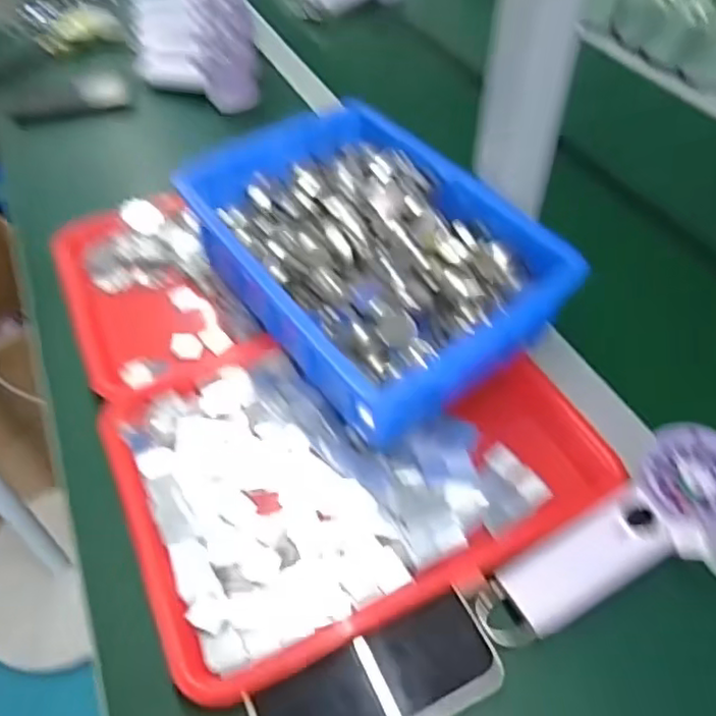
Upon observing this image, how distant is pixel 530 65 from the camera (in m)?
0.458

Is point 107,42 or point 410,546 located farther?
point 107,42

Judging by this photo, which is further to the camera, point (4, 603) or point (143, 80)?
point (4, 603)

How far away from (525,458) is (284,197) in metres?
0.299

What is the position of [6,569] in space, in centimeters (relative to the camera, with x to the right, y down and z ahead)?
(-59.1, 35.6, 106.7)

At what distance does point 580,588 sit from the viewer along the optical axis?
1.374 ft

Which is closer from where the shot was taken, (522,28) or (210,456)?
(522,28)

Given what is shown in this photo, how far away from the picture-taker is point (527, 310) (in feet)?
1.684

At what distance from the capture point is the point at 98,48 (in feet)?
3.204

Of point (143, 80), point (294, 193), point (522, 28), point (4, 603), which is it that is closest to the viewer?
point (522, 28)

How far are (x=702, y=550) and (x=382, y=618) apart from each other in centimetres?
20.3

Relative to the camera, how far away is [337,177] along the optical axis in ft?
1.895

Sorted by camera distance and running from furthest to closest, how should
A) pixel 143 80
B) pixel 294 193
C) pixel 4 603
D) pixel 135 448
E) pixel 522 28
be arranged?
pixel 4 603
pixel 143 80
pixel 294 193
pixel 135 448
pixel 522 28

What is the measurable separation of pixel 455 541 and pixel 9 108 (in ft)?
2.718

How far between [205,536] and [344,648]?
0.123 m

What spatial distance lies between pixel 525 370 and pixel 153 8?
946mm

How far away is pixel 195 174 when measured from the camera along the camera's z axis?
0.567m

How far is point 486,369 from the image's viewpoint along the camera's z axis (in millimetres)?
533

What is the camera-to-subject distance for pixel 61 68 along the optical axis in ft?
3.052

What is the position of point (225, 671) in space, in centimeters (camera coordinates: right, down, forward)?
(-8.1, 19.1, 39.5)

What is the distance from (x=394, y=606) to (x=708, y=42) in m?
0.813

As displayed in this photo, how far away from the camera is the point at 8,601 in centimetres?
104.6

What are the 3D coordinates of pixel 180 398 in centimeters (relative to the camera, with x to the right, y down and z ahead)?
(-14.6, 3.3, 52.6)
